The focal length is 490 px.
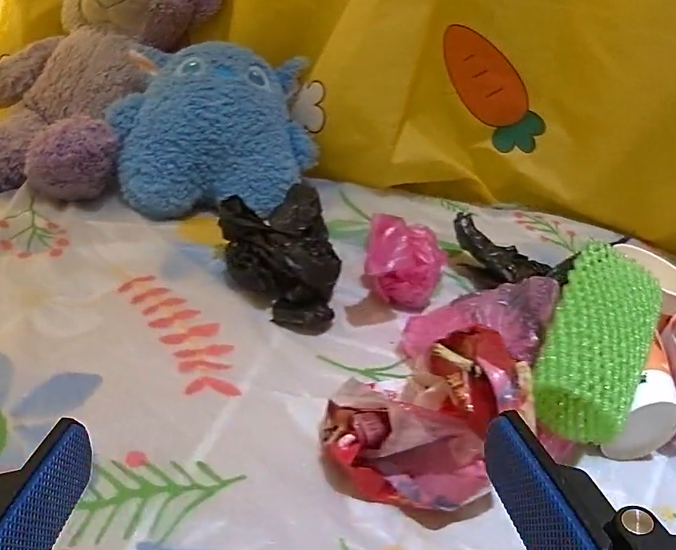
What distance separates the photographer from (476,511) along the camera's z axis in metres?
0.20

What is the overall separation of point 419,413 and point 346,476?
2.19 inches

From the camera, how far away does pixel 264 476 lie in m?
0.20

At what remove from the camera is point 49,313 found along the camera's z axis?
0.26 m

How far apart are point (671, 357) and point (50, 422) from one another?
34.4cm

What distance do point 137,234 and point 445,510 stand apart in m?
0.30

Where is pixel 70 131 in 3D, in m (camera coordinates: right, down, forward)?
(-0.221, -0.122, 0.352)

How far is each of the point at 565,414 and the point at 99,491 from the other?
202 millimetres

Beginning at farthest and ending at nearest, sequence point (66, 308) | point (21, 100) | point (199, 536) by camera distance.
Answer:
point (21, 100), point (66, 308), point (199, 536)

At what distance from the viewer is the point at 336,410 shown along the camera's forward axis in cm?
21.6

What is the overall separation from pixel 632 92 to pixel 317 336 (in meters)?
0.42

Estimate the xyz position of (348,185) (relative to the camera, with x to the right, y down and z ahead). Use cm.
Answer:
(1.1, -9.3, 50.4)

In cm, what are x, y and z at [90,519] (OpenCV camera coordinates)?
(-9.6, 9.7, 15.7)

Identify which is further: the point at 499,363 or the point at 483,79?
the point at 483,79

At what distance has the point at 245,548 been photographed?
16.4cm

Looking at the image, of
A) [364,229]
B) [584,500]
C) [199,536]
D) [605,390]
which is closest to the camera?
[584,500]

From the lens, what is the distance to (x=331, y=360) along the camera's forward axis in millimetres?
280

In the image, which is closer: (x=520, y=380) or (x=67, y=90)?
(x=520, y=380)

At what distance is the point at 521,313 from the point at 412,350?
6.7cm

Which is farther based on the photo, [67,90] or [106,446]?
[67,90]

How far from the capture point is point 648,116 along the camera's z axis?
1.396 feet

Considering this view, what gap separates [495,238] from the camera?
0.47 meters

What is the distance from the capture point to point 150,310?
289mm
